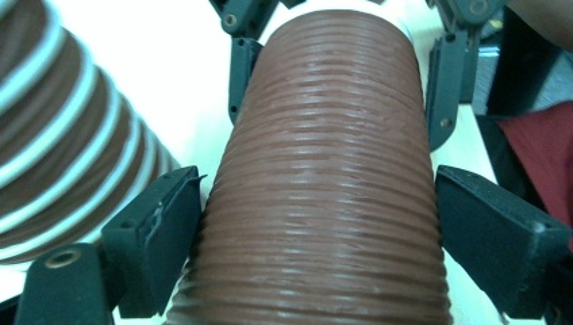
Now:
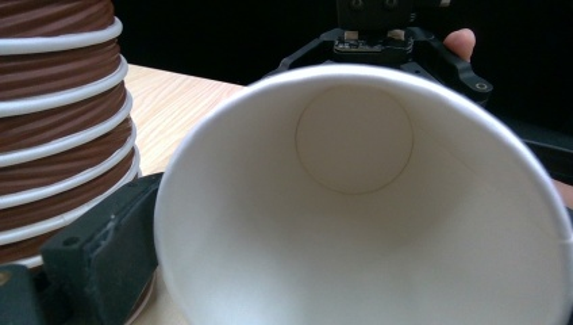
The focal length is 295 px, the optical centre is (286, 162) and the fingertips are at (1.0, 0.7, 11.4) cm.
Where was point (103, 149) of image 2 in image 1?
[115, 152]
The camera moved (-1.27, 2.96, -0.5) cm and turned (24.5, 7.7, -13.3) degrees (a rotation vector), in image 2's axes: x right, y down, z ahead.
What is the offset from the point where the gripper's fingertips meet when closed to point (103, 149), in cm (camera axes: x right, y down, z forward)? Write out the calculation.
Same point in image 1: (115, 152)
Lens distortion: small
With the camera's turn undone = (115, 152) rotated by (-24.5, -7.7, 13.3) degrees = (38, 236)
Disparity in y = 236 − 149 = 87 px
Pixels from centre = 236 − 162 = 74 px
Depth = (focal length × move down − pixels from centre × move ahead) ÷ disparity = (295 × 2.96 − 74 × (-0.5)) ÷ 87 = (873.2 − (-37)) ÷ 87 = 910.2 ÷ 87 = 10.5 cm
Right of the camera = (x − centre x) × depth ÷ focal length = (103 − 286) × 10.5 ÷ 295 = -6.5 cm
Down from the camera = (y − centre y) × depth ÷ focal length = (149 − 162) × 10.5 ÷ 295 = -0.5 cm
Offset = (right, down, depth) − fingertips = (-6.5, -0.5, 10.5) − (1.0, 0.7, 11.4) = (-7.5, -1.2, -0.9) cm
If I closed now, would that point be between the fingertips? no
